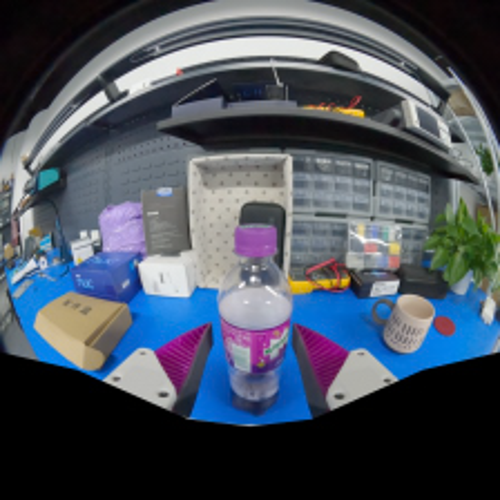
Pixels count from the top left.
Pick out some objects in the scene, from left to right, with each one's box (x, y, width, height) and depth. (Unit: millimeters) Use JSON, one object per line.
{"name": "blue box", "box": [71, 252, 72, 52], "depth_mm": 370}
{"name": "purple plastic bag", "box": [98, 201, 49, 56], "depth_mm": 521}
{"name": "white box", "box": [138, 254, 58, 43], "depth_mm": 470}
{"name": "dark gray box", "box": [141, 188, 51, 69], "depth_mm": 507}
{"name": "white polka dot bin", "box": [188, 154, 104, 134], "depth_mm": 514}
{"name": "plastic bottle", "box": [219, 225, 73, 190], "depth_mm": 129}

